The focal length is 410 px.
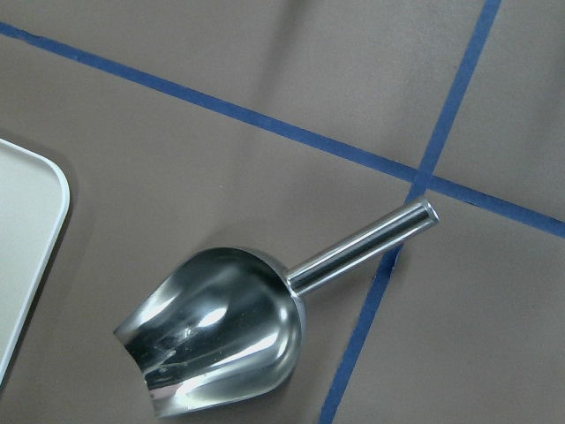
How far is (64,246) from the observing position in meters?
0.324

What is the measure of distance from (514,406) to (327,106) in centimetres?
23.6

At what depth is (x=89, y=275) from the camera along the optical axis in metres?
0.319

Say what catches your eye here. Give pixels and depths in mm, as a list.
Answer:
- metal scoop [221, 335]: 280 mm

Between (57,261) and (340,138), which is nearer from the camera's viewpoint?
(340,138)

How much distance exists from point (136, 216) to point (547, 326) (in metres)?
0.297

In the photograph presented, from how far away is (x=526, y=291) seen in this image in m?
0.266

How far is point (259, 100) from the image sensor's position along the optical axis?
0.991 feet

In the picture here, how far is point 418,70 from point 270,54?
107 mm

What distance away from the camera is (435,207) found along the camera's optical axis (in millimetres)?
278

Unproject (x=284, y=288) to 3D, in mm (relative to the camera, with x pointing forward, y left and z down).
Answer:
(265, -1, 51)

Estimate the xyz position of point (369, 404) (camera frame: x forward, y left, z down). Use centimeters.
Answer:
(27.9, -5.9, 13.2)

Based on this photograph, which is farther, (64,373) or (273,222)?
(64,373)

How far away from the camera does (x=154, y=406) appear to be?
29.9cm

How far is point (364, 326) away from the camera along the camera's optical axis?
0.281 metres

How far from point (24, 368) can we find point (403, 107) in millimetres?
355

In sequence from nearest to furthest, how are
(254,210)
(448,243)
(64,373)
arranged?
(448,243)
(254,210)
(64,373)

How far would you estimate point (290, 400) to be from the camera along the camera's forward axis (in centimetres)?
28.9
